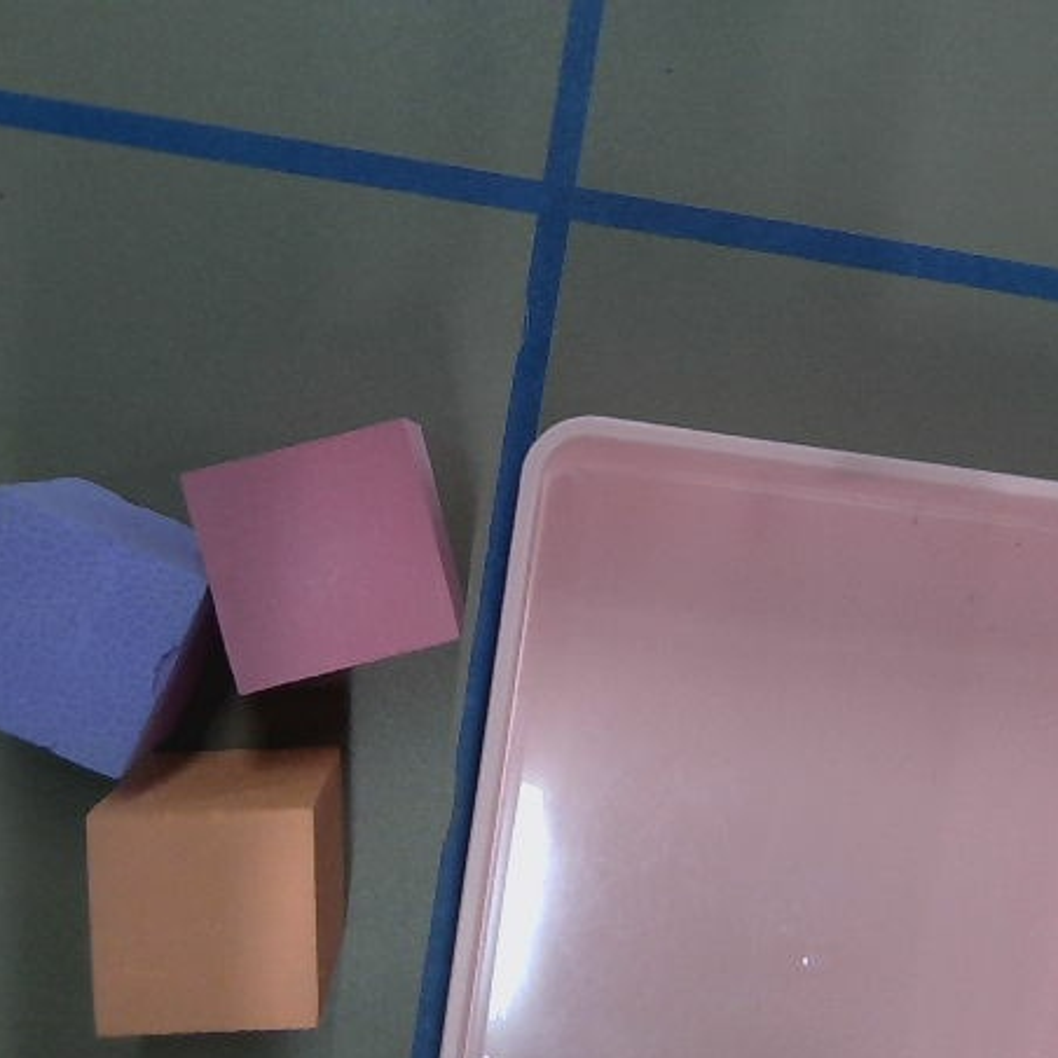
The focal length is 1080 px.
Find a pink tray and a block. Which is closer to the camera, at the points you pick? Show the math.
Pink tray: pixel (888, 761), depth ≈ 35.6 cm
Block: pixel (218, 848), depth ≈ 29.1 cm
Depths: 29.1 < 35.6
Closer: block
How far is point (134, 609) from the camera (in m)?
0.282
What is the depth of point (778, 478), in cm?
32.5
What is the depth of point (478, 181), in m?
0.330
